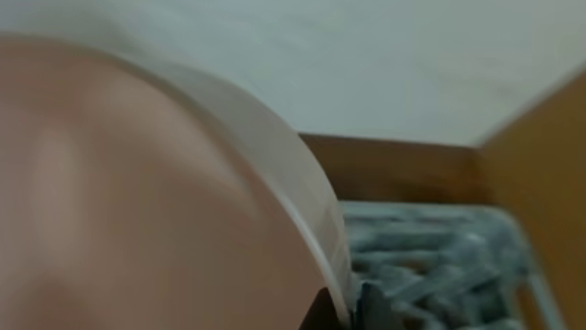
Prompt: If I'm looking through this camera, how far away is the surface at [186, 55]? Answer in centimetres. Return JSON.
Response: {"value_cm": 36.4}

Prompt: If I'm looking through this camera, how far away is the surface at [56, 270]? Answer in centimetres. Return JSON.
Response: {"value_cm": 14.7}

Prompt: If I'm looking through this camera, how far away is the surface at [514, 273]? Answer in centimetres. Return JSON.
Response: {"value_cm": 45.6}

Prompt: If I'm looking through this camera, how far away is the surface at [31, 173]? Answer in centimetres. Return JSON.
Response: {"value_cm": 13.5}

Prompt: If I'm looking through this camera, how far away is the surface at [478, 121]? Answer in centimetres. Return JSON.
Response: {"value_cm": 59.7}

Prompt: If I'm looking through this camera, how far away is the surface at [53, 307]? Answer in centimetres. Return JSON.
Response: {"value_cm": 14.8}

